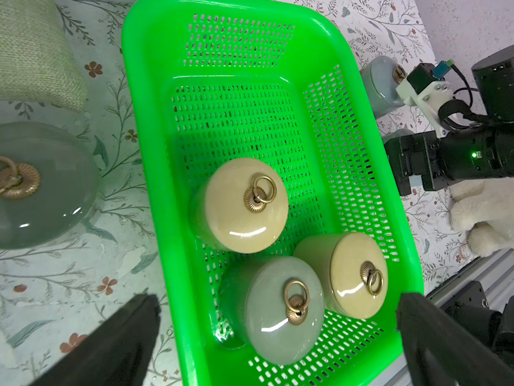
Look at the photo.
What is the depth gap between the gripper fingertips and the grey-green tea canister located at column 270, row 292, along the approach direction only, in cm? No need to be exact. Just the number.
9
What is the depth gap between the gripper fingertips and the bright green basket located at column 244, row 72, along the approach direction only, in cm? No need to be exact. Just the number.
31
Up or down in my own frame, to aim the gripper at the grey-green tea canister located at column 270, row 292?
down
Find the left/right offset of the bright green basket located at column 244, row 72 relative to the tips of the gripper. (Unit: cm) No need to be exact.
6 left
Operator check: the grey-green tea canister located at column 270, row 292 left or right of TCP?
left
